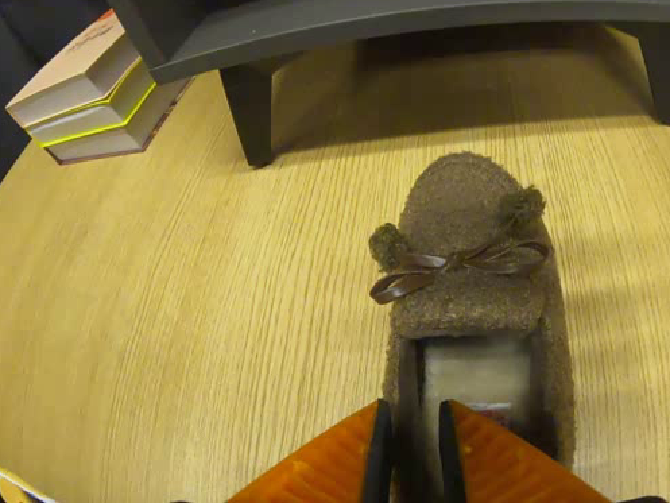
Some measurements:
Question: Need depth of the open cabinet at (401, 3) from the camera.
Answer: Roughly 17 cm.

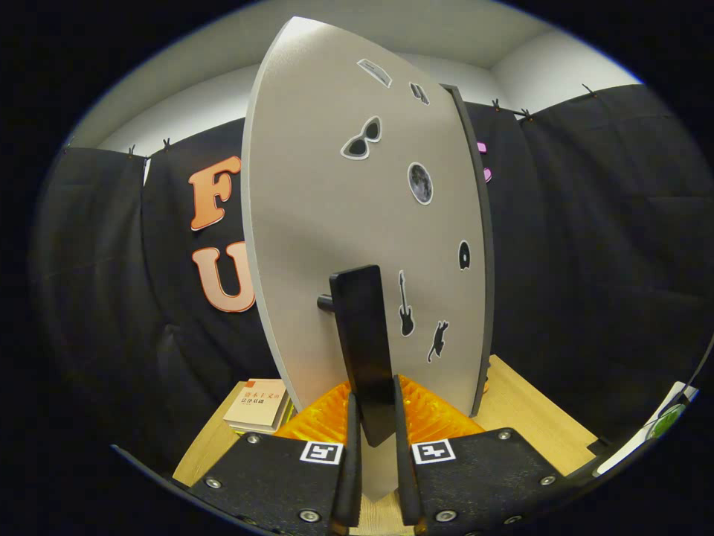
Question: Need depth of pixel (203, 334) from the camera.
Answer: Roughly 66 cm.

